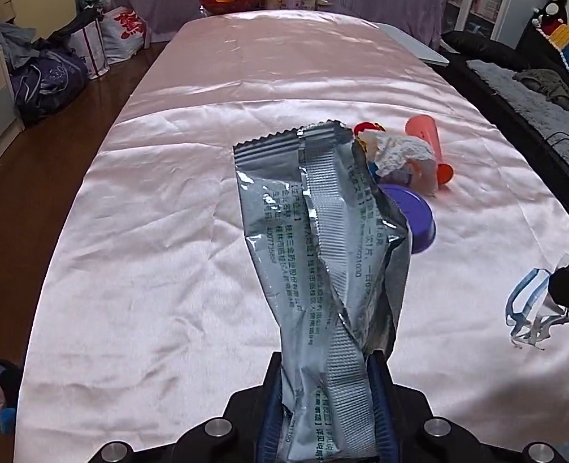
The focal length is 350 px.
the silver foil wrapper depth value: 9.4 centimetres
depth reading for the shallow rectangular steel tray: Not visible
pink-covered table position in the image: (x=192, y=250)
